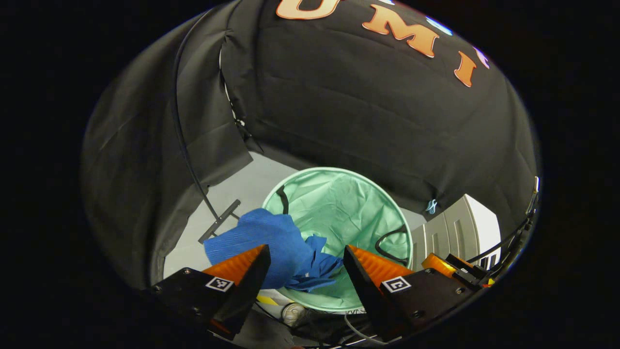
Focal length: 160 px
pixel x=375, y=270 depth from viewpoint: 3.6 in
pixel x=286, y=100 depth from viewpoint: 26.5 in
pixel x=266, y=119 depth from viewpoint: 31.2 in
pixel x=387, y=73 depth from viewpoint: 18.3 in
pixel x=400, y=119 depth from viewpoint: 23.8 in
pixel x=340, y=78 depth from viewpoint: 21.1 in
